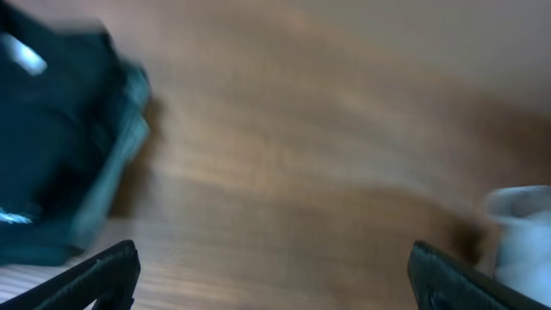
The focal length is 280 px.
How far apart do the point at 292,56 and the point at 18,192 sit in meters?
0.444

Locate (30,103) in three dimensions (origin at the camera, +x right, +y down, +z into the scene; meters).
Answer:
(-0.229, -0.048, 0.257)

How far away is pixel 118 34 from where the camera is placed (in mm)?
425

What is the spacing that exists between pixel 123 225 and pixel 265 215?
193 mm

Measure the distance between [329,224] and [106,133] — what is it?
1.125ft

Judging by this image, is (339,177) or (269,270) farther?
(339,177)

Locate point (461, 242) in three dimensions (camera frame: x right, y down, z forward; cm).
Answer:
(36.6, 17.2, 54.8)

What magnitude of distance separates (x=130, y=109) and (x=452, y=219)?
23.69 inches

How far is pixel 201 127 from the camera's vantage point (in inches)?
16.89

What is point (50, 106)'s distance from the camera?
264mm

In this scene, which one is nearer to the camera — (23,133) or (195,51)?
(23,133)

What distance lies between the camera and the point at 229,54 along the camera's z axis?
1.583 feet

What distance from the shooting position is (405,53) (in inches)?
24.06

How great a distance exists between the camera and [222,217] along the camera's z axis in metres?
0.404

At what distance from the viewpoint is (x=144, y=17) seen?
448 millimetres

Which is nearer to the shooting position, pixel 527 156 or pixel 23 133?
pixel 23 133

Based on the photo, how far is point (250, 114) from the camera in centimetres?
46.5
